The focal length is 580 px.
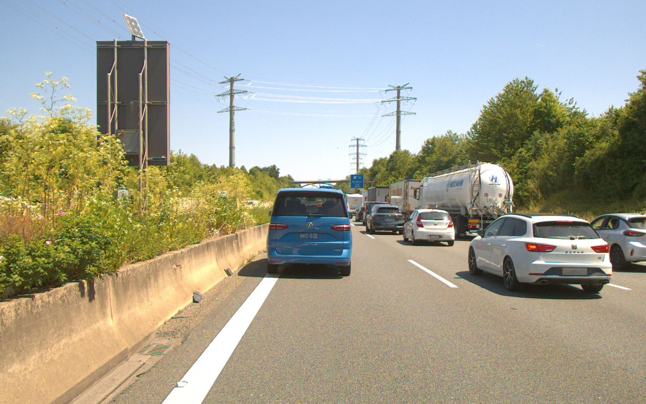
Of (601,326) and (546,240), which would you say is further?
(546,240)

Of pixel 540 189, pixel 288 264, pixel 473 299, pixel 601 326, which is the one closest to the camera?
pixel 601 326

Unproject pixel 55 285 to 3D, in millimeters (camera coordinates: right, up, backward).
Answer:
(-2277, -681, -4968)

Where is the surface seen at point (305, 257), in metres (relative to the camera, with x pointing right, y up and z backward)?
(-0.36, -1.11, -12.23)

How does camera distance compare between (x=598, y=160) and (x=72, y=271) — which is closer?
(x=72, y=271)

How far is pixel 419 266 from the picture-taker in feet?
50.5

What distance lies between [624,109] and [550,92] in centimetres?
2613

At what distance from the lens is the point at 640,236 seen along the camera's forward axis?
48.9 ft

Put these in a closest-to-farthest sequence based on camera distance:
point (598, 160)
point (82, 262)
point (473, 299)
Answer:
point (82, 262), point (473, 299), point (598, 160)

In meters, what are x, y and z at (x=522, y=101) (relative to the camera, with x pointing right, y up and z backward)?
(22.19, 10.62, -64.46)

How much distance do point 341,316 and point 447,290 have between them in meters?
3.34

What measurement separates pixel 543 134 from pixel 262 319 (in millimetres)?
58111

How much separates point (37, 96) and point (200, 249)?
5.33 meters

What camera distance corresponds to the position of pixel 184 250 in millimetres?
9329

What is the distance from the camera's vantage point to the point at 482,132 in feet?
237

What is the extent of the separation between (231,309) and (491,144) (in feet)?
196

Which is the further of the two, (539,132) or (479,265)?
(539,132)

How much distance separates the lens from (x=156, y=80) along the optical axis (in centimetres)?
1022

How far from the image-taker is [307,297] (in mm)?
9846

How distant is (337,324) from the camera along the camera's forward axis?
765 cm

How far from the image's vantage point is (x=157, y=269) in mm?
7723

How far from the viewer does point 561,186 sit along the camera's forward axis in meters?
51.5

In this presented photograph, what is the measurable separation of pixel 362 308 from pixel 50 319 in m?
5.07
